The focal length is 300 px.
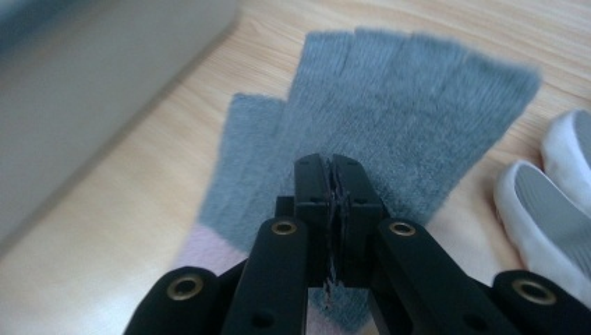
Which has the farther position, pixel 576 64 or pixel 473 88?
pixel 576 64

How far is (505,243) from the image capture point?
0.150 m

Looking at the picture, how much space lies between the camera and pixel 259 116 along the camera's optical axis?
154 millimetres

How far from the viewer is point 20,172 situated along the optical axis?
0.142 m

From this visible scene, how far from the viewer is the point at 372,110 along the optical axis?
0.358 feet

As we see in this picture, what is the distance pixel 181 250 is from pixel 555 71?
253mm

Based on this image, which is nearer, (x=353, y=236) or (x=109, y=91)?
(x=353, y=236)

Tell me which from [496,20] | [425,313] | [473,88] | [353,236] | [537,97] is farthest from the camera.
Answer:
[496,20]

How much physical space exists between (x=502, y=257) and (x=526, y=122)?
0.280ft

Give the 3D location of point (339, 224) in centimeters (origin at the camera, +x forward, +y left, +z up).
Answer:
(8.3, -1.2, -1.5)

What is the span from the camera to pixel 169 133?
198 millimetres

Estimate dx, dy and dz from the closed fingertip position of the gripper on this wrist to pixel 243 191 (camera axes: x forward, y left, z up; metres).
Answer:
(0.037, 0.034, -0.006)

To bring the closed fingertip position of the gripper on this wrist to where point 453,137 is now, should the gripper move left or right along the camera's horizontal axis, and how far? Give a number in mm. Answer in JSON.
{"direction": "right", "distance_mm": 43}

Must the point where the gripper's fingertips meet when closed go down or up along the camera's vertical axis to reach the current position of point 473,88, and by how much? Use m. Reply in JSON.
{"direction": "up", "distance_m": 0.032}

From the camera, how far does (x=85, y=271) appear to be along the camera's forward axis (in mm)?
163

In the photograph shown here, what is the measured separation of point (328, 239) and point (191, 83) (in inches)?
6.94

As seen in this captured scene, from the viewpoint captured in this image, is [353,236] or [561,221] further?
[561,221]

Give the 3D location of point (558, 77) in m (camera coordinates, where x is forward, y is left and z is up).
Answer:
(0.190, -0.167, 0.057)

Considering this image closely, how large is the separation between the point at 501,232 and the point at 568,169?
0.135 ft

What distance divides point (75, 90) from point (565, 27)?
303mm

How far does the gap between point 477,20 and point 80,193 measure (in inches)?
11.48

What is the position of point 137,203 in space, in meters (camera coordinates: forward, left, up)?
(0.178, 0.093, -0.021)

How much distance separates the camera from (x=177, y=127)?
0.655 ft

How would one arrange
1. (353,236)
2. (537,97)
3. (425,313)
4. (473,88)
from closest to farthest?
(425,313) → (353,236) → (473,88) → (537,97)

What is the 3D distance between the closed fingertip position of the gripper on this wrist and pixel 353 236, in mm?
38

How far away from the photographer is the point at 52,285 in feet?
0.529

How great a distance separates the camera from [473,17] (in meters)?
0.220
